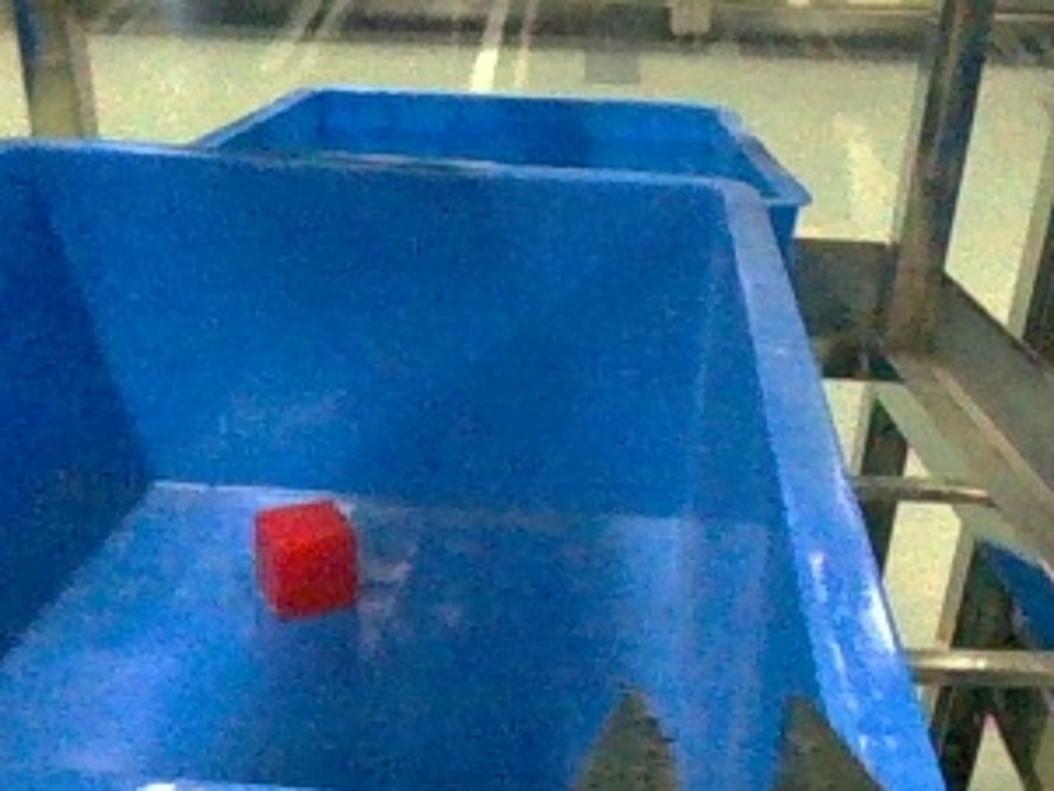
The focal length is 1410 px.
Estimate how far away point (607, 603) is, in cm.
61.9
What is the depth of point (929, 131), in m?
1.027
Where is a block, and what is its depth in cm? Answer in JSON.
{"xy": [306, 554], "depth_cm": 58.2}
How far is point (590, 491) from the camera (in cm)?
69.1
